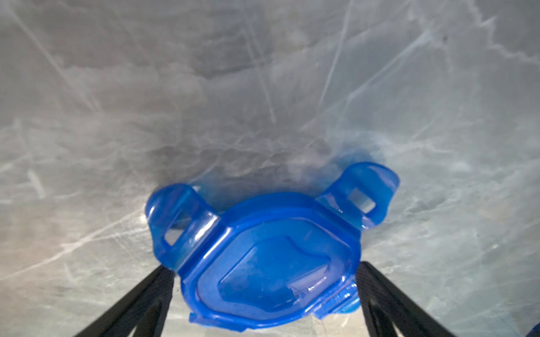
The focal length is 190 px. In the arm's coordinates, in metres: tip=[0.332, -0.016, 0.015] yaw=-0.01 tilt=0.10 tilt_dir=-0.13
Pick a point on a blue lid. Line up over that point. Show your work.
Blue lid: at (265, 262)
Where the gripper would land: (265, 272)
Error right in the image ≈ 0.000 m
Error up in the image ≈ 0.013 m
Image right, in the arm's axes = (cos(yaw), sin(yaw)) = (cos(-0.01), sin(-0.01)) = (1.000, -0.010)
Image up, in the arm's axes = (-sin(yaw), cos(yaw)) = (0.010, 1.000)
Move = error right × image right + error up × image up = 0.000 × (1.000, -0.010) + 0.013 × (0.010, 1.000) = (0.000, 0.013) m
Goal = tip + move = (0.332, -0.016) + (0.000, 0.013) = (0.332, -0.003) m
Distance to move = √(0.000² + 0.013²) = 0.013 m
Lined up to begin with (within 0.02 m)? 0.013 < 0.02, so yes
